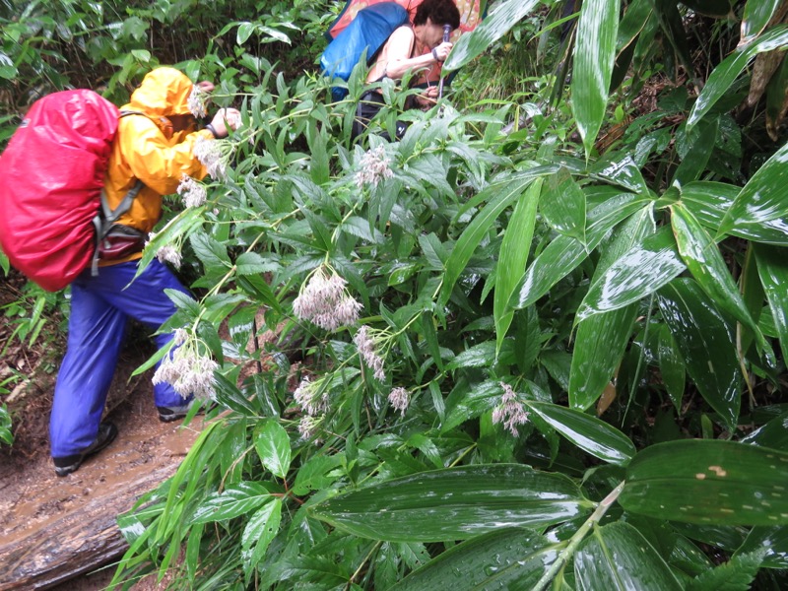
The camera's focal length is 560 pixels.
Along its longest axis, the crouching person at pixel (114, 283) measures 142 centimetres.
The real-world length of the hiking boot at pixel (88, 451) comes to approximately 29 centimetres.
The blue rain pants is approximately 49 centimetres in width.
